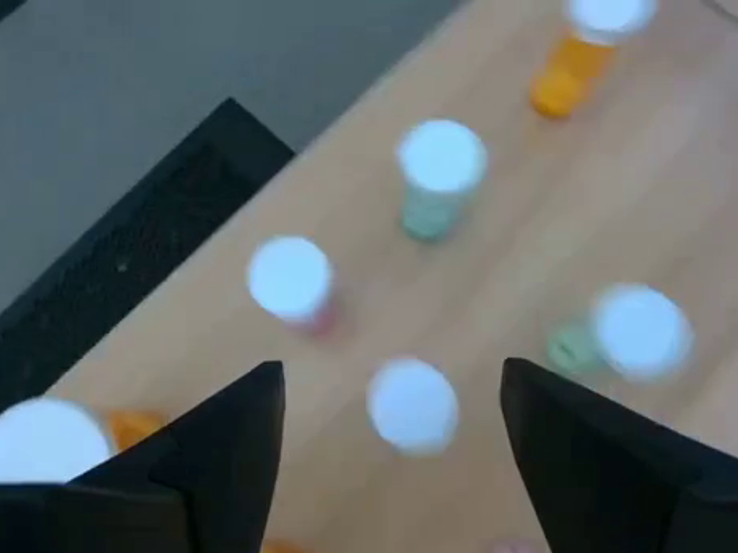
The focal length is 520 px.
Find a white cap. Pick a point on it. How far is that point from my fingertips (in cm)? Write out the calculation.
Where the fingertips would meet: pixel (393, 384), depth ≈ 11.0 cm
White cap: pixel (413, 399), depth ≈ 15.4 cm
Forward = object depth - fingertip depth = 15.4 - 11.0 = 4.4 cm
Right of the fingertips ≈ 1.0 cm
Down from the fingertips ≈ 1.3 cm
Distance = √(forward² + right² + down²) = √(4.4² + 1.0² + 1.3²) = 4.7 cm
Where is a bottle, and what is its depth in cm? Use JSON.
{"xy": [562, 90], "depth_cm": 22.5}
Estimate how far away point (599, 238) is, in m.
0.225
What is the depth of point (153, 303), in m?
0.228
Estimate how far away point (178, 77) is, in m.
1.332
